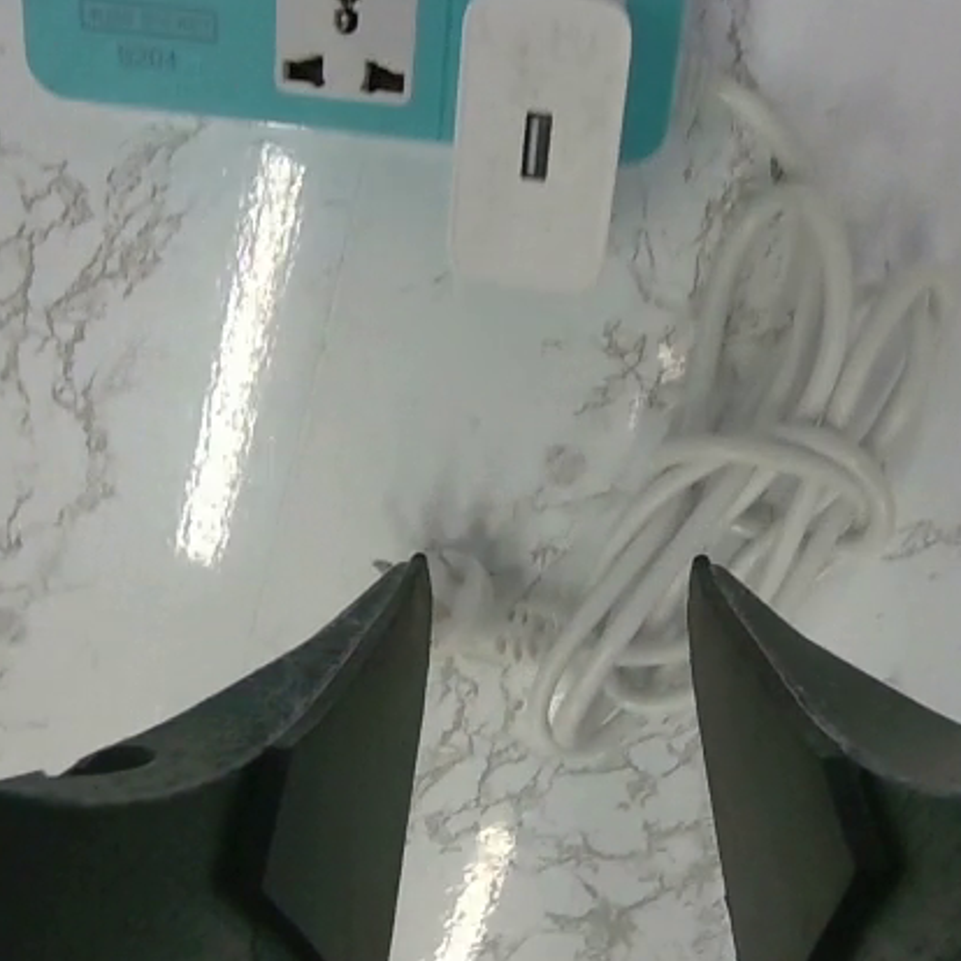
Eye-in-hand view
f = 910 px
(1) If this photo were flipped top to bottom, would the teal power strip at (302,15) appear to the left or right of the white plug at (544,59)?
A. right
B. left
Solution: B
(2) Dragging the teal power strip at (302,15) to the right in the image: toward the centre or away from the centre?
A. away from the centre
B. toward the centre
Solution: B
